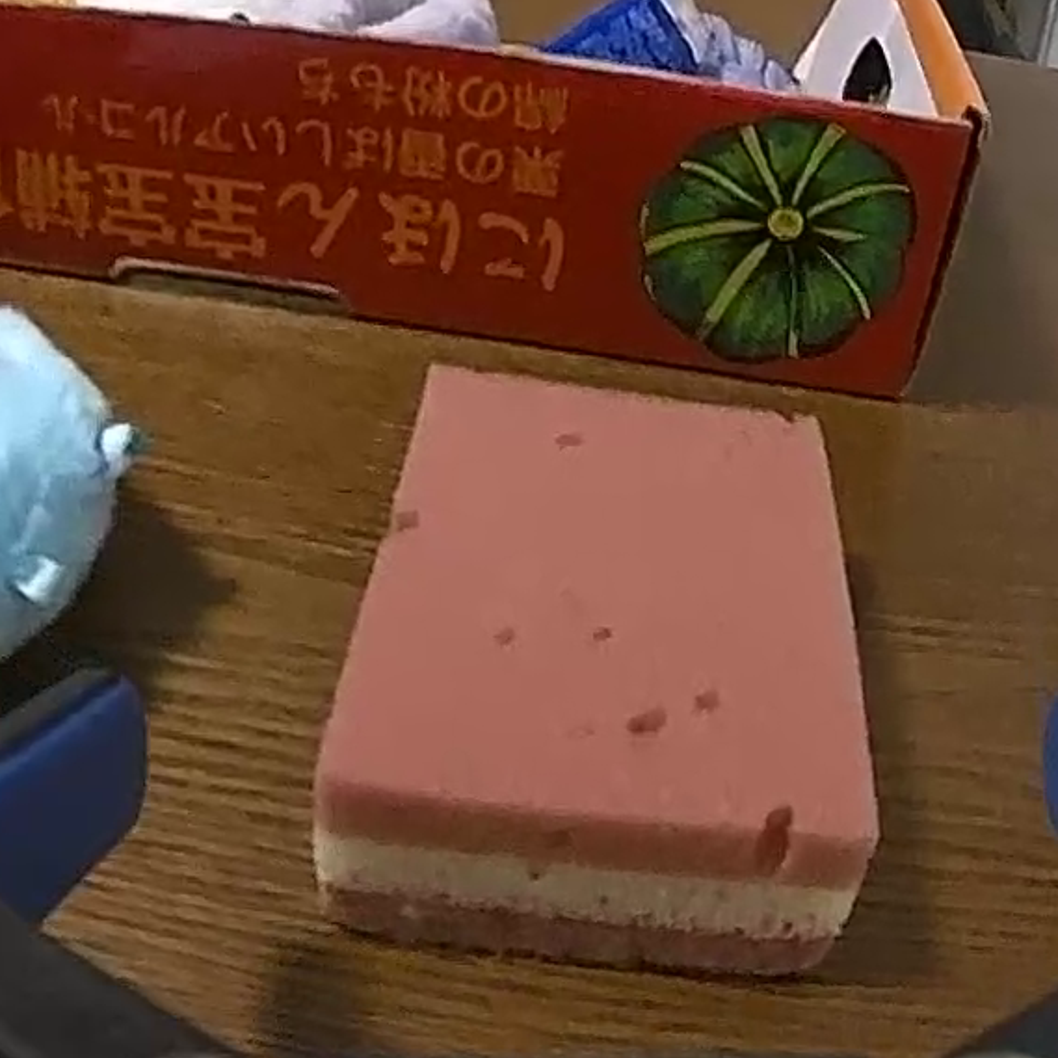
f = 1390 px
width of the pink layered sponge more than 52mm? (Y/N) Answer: Y
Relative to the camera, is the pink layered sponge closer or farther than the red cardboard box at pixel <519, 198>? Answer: closer
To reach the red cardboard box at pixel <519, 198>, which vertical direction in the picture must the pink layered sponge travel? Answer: up
